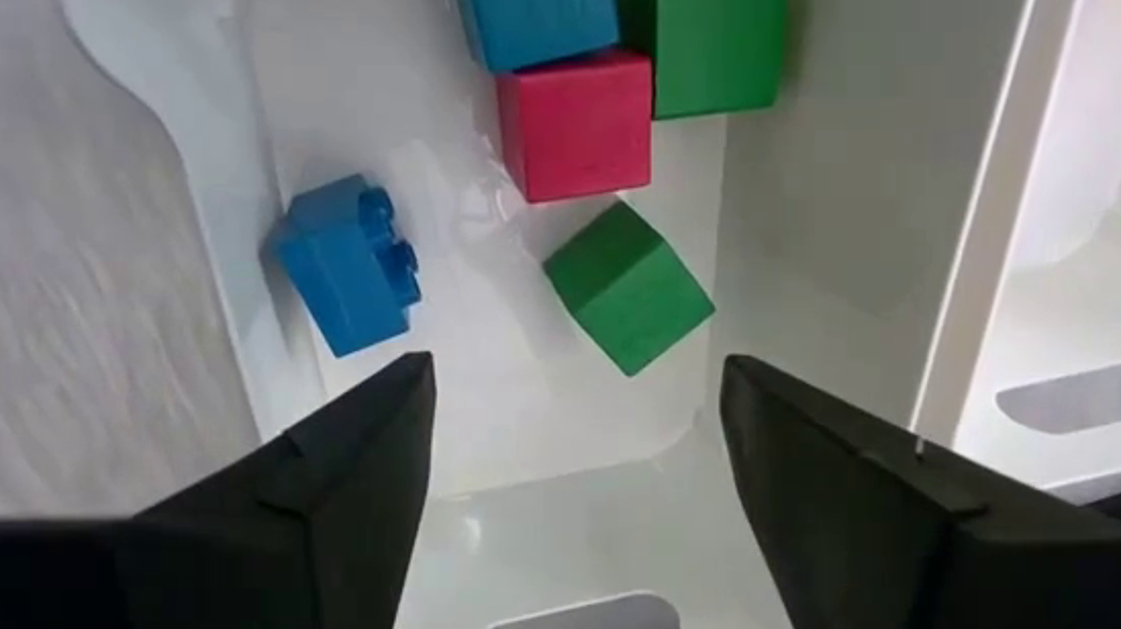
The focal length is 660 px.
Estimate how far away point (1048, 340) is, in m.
0.201
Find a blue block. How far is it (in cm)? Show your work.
Location: (346, 258)
Edges: (316, 191), (382, 341)
Span in pixels = √((382 - 316)² + (341 - 191)²) = 164 px
Real span ≈ 4.1 cm
Depth = focal length × real span / span in pixels = 660 × 4.1 / 164 = 16.5 cm
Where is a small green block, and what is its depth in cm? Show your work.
Location: (636, 301)
Edges: (580, 230), (671, 344)
Span in pixels = √((671 - 580)² + (344 - 230)²) = 146 px
Real span ≈ 4.1 cm
Depth = focal length × real span / span in pixels = 660 × 4.1 / 146 = 18.5 cm
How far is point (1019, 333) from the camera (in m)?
0.204
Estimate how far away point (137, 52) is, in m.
0.096
